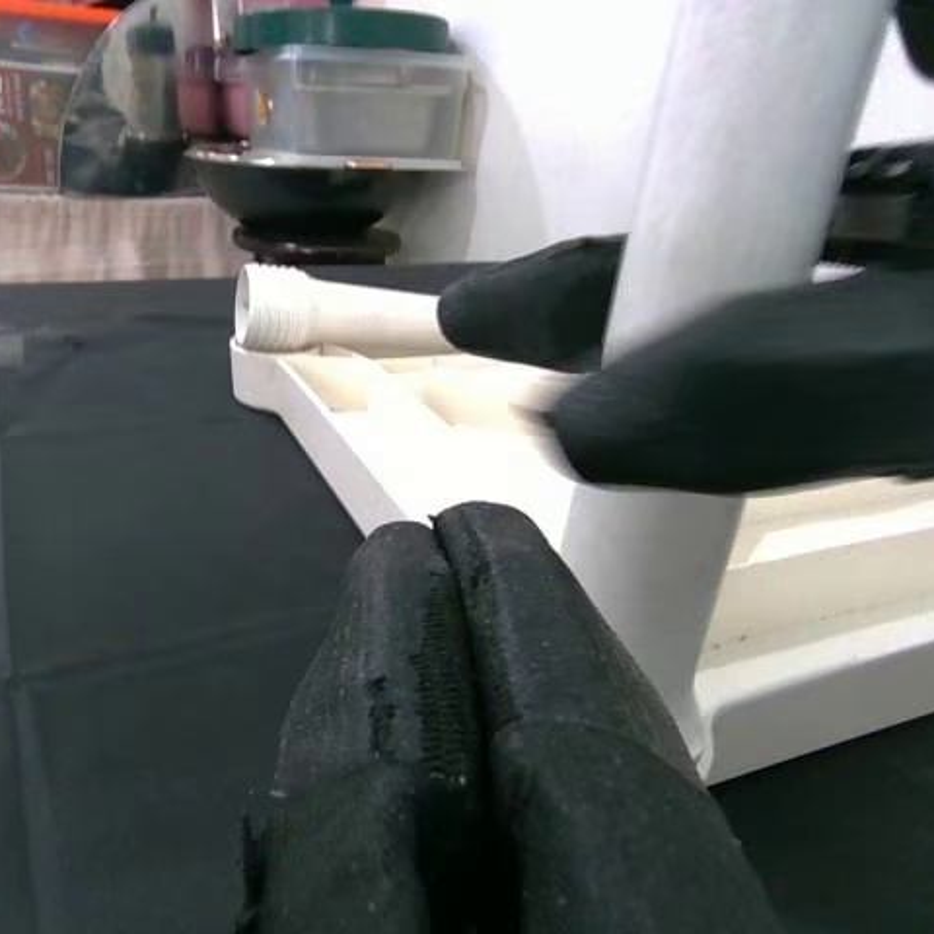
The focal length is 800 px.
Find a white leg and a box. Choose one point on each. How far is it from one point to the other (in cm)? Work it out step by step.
White leg: at (765, 82), depth: about 12.0 cm
Box: at (368, 106), depth: about 94.9 cm
Gap in the image plane: about 38.2 cm
Depth gap = 94.9 - 12.0 = 82.9 cm
Total distance = sqrt(gap in the image plane^2 + depth gap^2) = sqrt(38.2^2 + 82.9^2) = 91.3 cm
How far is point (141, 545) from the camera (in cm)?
30.8
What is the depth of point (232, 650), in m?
0.255
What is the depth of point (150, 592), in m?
0.280
